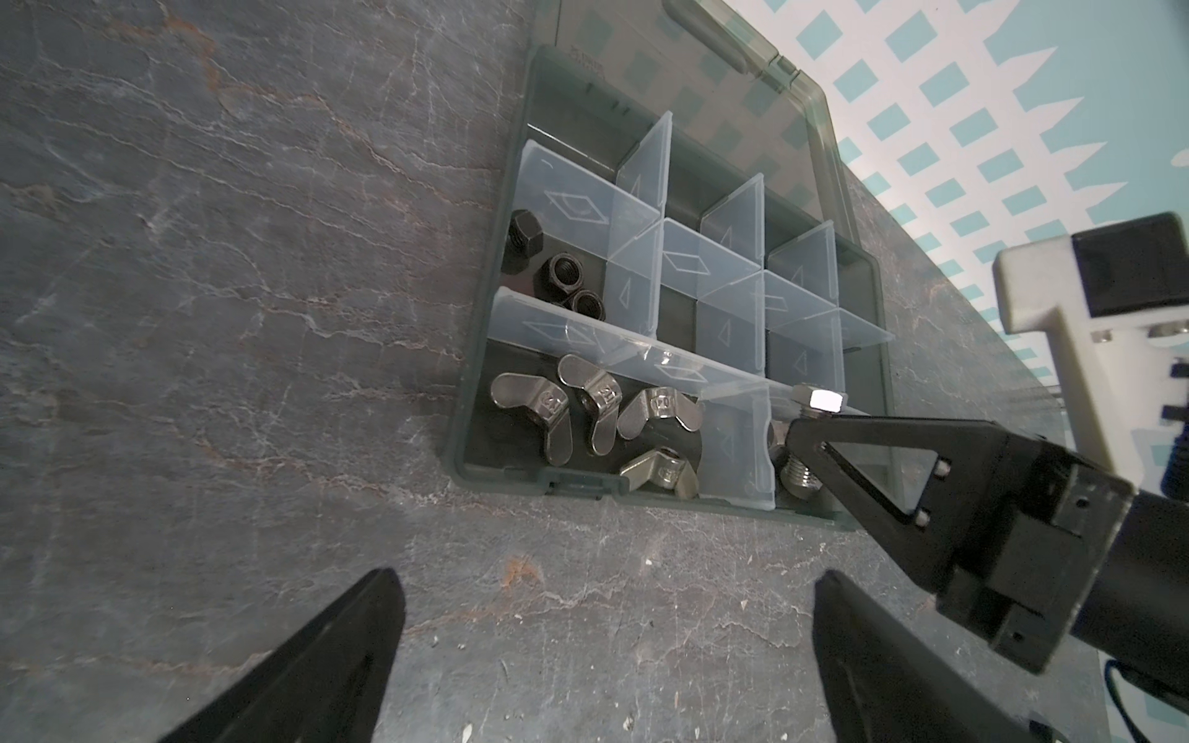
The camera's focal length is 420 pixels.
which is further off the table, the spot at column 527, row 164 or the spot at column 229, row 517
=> It's the spot at column 527, row 164.
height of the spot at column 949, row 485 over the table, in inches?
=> It's 4.9 inches up.
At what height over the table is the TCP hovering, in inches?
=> The tips are 4.4 inches up.
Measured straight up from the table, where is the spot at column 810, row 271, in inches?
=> Its height is 1.6 inches.
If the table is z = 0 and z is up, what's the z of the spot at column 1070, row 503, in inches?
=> Its height is 6.2 inches.
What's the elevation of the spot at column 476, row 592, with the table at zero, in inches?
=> Its height is 0.0 inches.
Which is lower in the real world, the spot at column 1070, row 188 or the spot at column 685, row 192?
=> It's the spot at column 685, row 192.
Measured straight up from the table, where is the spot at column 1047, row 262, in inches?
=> Its height is 6.4 inches.
